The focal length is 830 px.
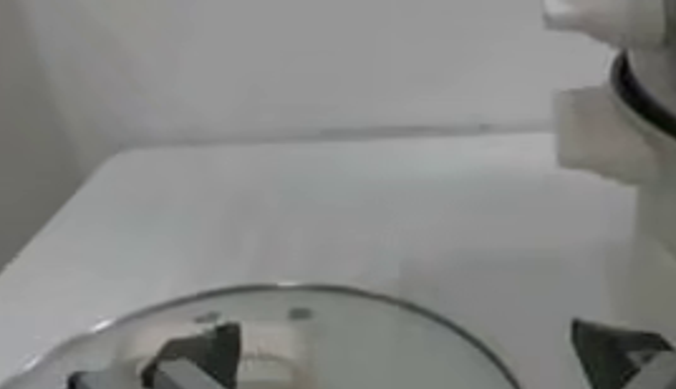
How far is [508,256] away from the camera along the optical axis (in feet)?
1.762

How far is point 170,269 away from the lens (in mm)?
567

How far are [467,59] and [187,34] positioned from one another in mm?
246

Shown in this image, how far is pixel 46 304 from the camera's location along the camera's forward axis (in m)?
0.540

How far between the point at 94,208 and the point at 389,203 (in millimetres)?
236

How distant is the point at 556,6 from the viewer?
326mm

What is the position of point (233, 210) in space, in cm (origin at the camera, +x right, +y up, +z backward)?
(-7.9, -1.2, -64.0)

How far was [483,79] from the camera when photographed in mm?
716

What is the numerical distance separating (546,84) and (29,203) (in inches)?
20.02

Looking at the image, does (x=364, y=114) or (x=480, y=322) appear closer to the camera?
(x=480, y=322)

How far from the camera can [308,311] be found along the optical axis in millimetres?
491

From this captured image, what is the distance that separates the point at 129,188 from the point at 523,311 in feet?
1.186

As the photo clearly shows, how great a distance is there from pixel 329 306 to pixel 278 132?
29.8 cm

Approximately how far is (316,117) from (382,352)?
1.118 ft

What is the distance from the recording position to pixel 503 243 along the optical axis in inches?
21.86

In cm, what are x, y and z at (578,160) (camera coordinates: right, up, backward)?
(10.2, 1.5, -35.0)

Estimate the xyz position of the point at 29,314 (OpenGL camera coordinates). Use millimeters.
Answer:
(-193, -74, -529)

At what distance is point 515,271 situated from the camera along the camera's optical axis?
52.0 cm

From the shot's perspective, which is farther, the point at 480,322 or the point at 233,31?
the point at 233,31

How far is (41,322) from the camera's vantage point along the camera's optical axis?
518 millimetres
